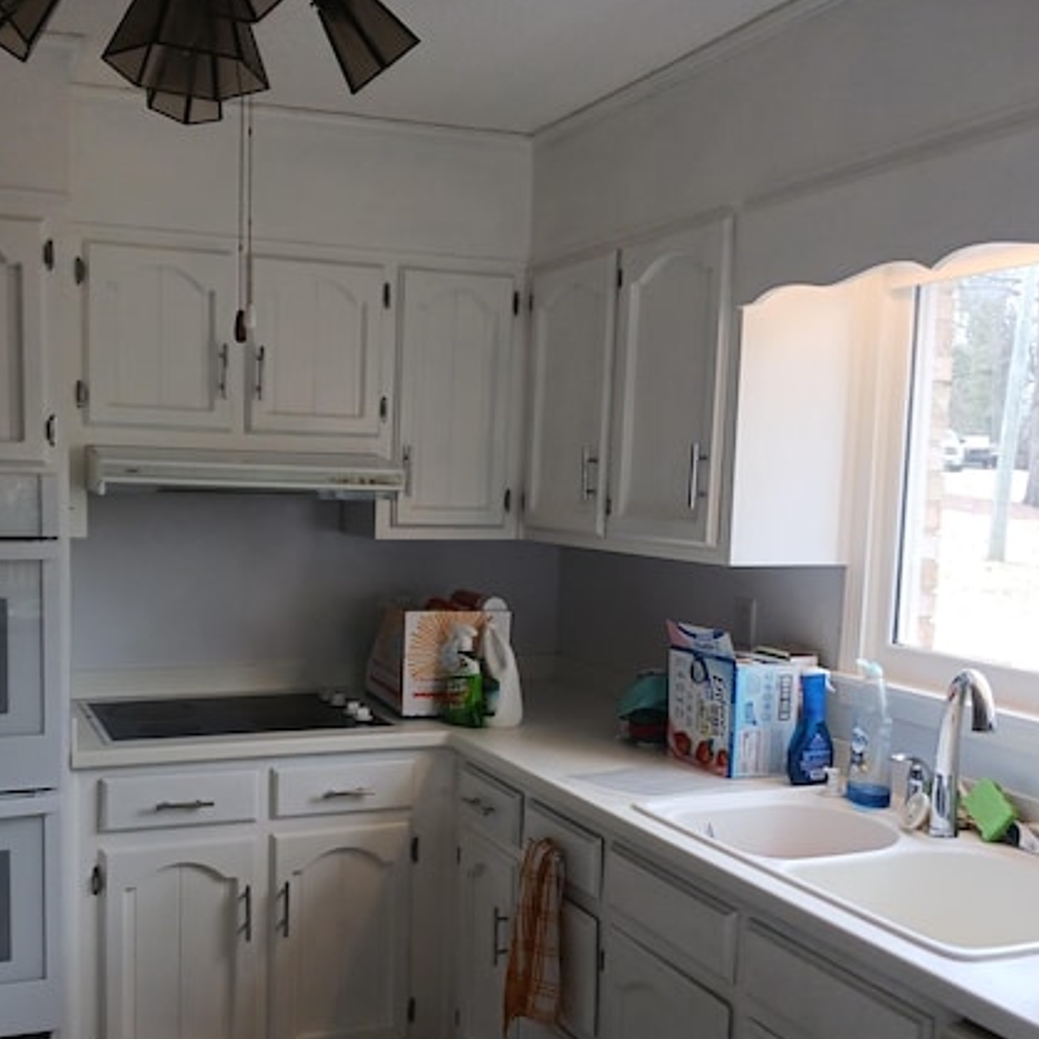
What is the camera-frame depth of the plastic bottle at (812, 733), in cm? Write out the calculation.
Opposite edges: (809, 668), (809, 785)
True size across the line of sight ≈ 23.7 cm
Size in the image = 785 - 668 = 117 px
Focal length ≈ 1200 px
Depth = focal length · true size / size in the image = 1200 · 23.7 / 117 = 243.1 cm
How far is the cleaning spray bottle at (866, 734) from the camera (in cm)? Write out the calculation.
Opposite edges: (868, 660), (867, 809)
True size across the line of sight ≈ 28.6 cm
Size in the image = √((868 - 867)² + (809 - 660)²) = 149 px
Depth = focal length · true size / size in the image = 1200 · 28.6 / 149 = 230.3 cm
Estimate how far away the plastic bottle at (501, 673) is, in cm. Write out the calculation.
Opposite edges: (494, 620), (503, 728)
True size across the line of sight ≈ 26.7 cm
Size in the image = √((503 - 494)² + (728 - 620)²) = 108 px
Depth = focal length · true size / size in the image = 1200 · 26.7 / 108 = 296.7 cm
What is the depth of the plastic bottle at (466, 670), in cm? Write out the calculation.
Opposite edges: (463, 625), (463, 726)
True size across the line of sight ≈ 25.2 cm
Size in the image = 726 - 625 = 101 px
Depth = focal length · true size / size in the image = 1200 · 25.2 / 101 = 299.4 cm
